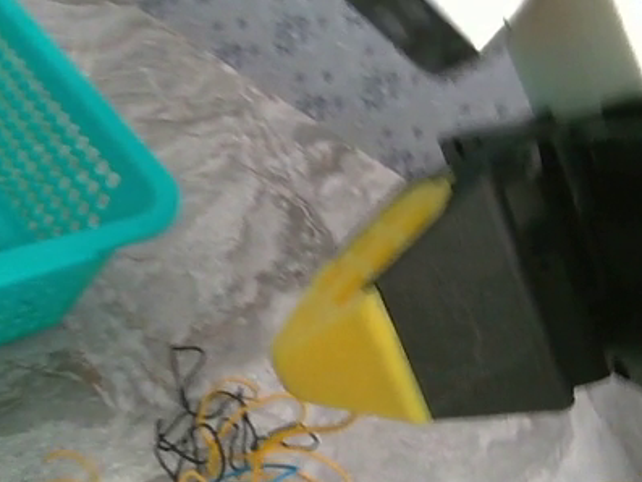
Question: closer one? pixel column 586, row 112 / pixel column 270, row 246
Answer: Pixel column 586, row 112

Question: How far back from pixel column 531, row 312 is pixel column 280, row 167 along the optical axis in centimeters?
Answer: 40.8 centimeters

Question: Range to pixel column 128, row 55 in centimeters?
Answer: 58.9 centimeters

Question: How far away does pixel column 479, row 241 sit from the point where this was shot in centimeters?
Answer: 14.7 centimeters

Question: Could you estimate how far pixel column 432, row 143 is from the camera in centimeters?
Answer: 69.6 centimeters

